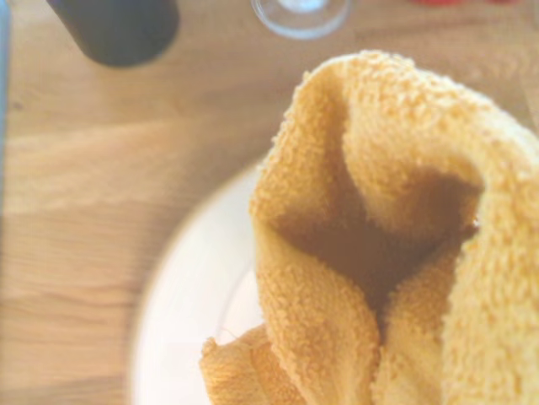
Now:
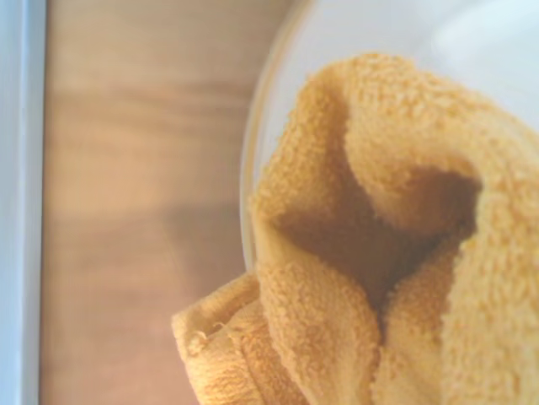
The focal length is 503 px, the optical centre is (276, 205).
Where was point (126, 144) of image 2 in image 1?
[55, 330]
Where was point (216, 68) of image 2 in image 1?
[121, 269]
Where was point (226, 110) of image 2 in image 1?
[128, 300]
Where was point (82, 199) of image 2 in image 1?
[23, 374]
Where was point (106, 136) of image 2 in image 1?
[41, 325]
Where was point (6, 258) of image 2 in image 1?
out of view
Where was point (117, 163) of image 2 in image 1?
[48, 345]
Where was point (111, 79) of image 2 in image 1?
[45, 282]
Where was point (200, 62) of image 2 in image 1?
[109, 265]
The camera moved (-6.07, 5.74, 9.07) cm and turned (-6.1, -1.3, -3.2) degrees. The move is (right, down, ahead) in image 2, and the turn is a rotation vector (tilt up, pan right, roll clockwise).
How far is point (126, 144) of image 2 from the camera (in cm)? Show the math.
Same point in image 1: (55, 330)
Lens distortion: small
Without the rotation = (55, 330) rotated by (6.1, 1.3, 3.2) degrees = (68, 262)
Parallax in y = 262 - 144 = 118 px
Pixels from centre = 262 - 205 = 57 px
Depth = (focal length × move down - pixels from centre × move ahead) / parallax = (503 × 5.74 - 57 × 9.07) / 118 = (2887.22 - 516.99) / 118 = 2370.23 / 118 = 20.1 cm
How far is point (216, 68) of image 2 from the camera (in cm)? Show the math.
Same point in image 1: (121, 269)
Lens distortion: small
Without the rotation = (121, 269) rotated by (6.1, 1.3, 3.2) degrees = (133, 207)
Parallax in y = 207 - 68 = 139 px
Pixels from centre = 207 - 205 = 2 px
Depth = (focal length × move down - pixels from centre × move ahead) / parallax = (503 × 5.74 - 2 × 9.07) / 139 = (2887.22 - 18.14) / 139 = 2869.08 / 139 = 20.6 cm
